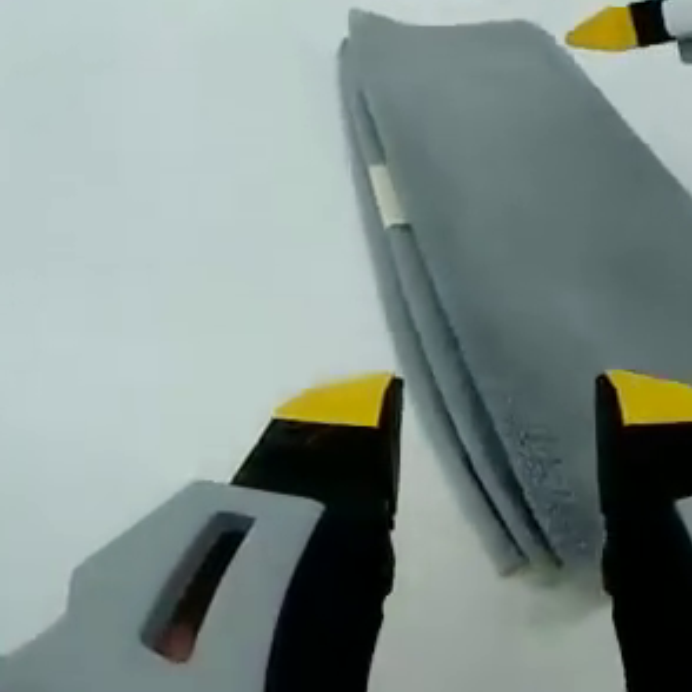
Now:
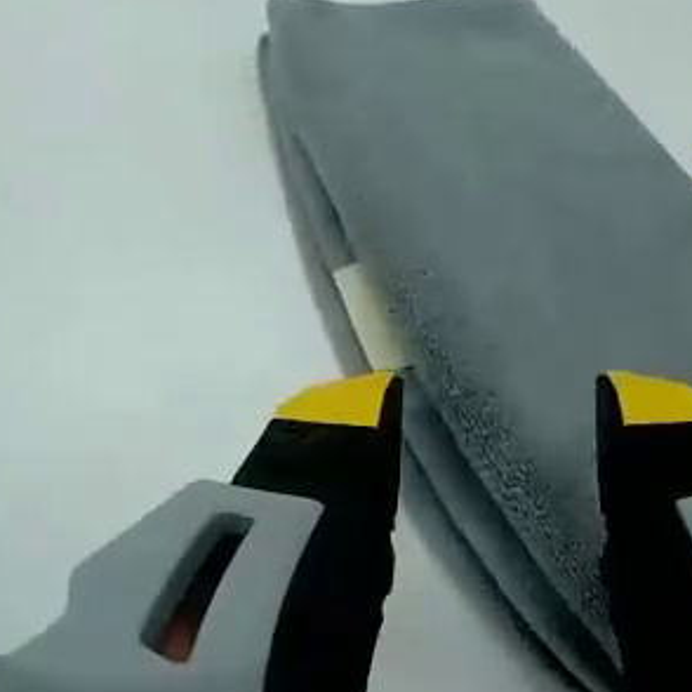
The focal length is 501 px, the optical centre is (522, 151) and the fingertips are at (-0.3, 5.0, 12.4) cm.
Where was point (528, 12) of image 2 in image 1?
[548, 41]
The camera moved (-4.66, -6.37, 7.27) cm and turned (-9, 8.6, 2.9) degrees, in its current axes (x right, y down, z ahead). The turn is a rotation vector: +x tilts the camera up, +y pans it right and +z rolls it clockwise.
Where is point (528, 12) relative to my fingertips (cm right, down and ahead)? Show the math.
Same point in image 1: (548, 41)
Lens distortion: small
Without the rotation = (548, 41) rotated by (9, -8.6, -2.9) degrees = (464, -45)
Shift in x = 464 - 528 = -64 px
Pixels from centre = 464 - 522 = -58 px
Depth = (focal length × move right - pixels from centre × move ahead) / shift = (501 × (-4.66) - (-58) × 7.27) / (-64) = (-2334.66 - (-421.66)) / (-64) = -1913 / (-64) = 29.9 cm
Right of the camera ≈ 0.3 cm
Down from the camera ≈ -8.5 cm
From the fingertips = (right, down, depth) - fingertips = (0.3, -8.5, 29.9) - (-0.3, 5.0, 12.4) = (0.6, -13.5, 17.5) cm
Would closing now pinch that exact spot? no
